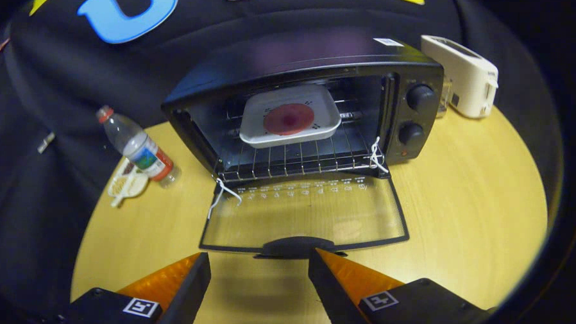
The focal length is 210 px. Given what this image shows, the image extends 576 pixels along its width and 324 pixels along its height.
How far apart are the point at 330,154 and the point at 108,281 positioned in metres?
0.53

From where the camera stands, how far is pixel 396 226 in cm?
24.4

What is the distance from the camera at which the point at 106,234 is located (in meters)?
0.33

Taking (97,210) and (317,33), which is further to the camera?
(97,210)

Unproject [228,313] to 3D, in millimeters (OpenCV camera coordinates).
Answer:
(-70, 232, 201)

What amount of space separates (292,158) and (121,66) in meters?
0.59

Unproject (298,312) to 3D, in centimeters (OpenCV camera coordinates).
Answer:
(2.2, 21.0, 19.5)

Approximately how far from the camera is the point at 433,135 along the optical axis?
327mm

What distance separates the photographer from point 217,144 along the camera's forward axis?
29.4 cm

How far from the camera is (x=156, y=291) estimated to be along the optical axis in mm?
73

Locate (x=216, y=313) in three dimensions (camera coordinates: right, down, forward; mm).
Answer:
(-88, 238, 202)

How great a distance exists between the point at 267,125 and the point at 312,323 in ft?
1.01

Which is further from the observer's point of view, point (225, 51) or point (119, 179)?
point (119, 179)

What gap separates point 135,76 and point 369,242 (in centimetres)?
70.9

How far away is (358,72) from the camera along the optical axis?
0.570 feet

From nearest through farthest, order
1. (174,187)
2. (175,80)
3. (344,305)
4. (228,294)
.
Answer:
(344,305), (228,294), (174,187), (175,80)

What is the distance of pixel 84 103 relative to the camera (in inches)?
16.62

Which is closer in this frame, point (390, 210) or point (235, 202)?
point (390, 210)

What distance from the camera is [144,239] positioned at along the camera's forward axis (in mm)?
313

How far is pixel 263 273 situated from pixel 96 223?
1.584 ft

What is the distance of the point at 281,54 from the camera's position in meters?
0.22

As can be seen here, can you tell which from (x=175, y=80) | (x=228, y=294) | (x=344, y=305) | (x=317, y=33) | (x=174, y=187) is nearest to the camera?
(x=344, y=305)

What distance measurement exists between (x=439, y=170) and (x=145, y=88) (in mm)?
747
